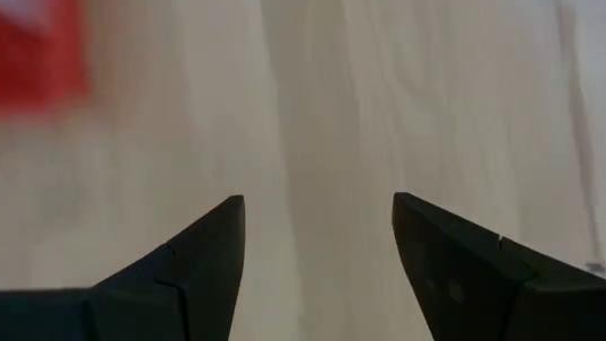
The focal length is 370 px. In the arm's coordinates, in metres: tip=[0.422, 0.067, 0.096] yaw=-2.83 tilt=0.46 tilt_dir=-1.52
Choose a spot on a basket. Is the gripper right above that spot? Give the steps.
Basket: at (3, 59)
Where the gripper would land: (279, 193)
Error right in the image ≈ -0.143 m
Error up in the image ≈ 0.068 m
Image right, in the arm's axes = (cos(yaw), sin(yaw)) = (cos(-2.83), sin(-2.83)) = (-0.952, -0.307)
Image up, in the arm's axes = (-sin(yaw), cos(yaw)) = (0.307, -0.952)
Move = error right × image right + error up × image up = -0.143 × (-0.952, -0.307) + 0.068 × (0.307, -0.952) = (0.157, -0.021) m
Goal = tip + move = (0.422, 0.067) + (0.157, -0.021) = (0.579, 0.046) m
Distance to move = √(0.157² + (-0.021)²) = 0.158 m
Lined up (within 0.02 m)? 0.158 ≥ 0.02, so no
